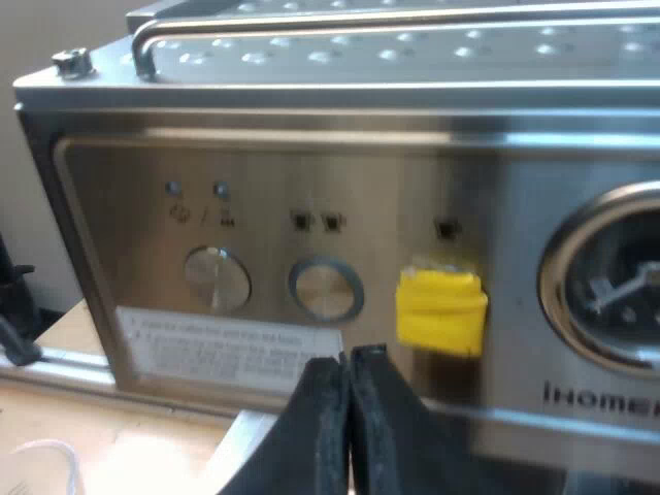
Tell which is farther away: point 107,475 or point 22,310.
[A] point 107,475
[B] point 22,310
[B] point 22,310

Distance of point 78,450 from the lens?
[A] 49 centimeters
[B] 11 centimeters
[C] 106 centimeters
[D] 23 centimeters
[A] 49 centimeters

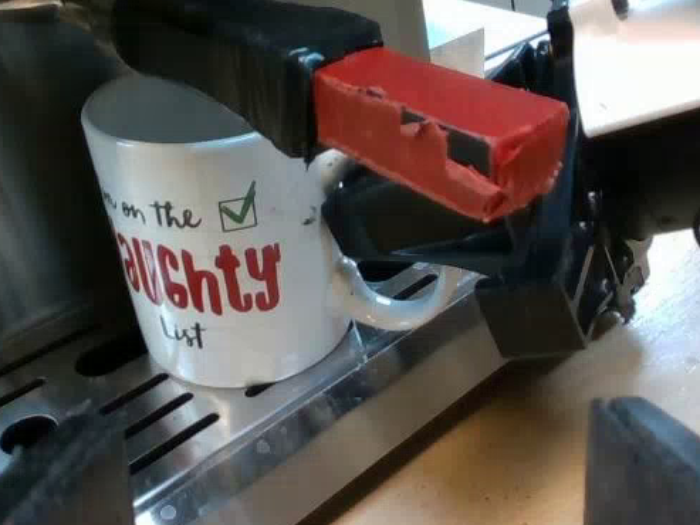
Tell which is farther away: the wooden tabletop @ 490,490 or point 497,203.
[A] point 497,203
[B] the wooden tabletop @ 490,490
[B] the wooden tabletop @ 490,490

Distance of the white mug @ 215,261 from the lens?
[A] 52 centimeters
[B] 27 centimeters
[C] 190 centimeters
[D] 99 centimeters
[B] 27 centimeters

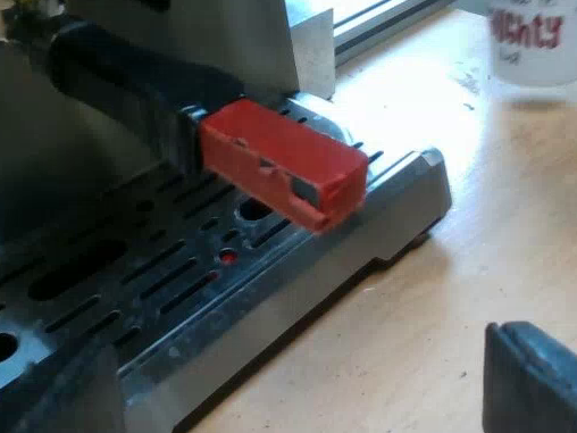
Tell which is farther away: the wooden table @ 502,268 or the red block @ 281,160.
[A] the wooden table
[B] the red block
[A] the wooden table

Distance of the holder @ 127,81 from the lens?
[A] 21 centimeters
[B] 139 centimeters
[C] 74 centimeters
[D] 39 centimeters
[A] 21 centimeters

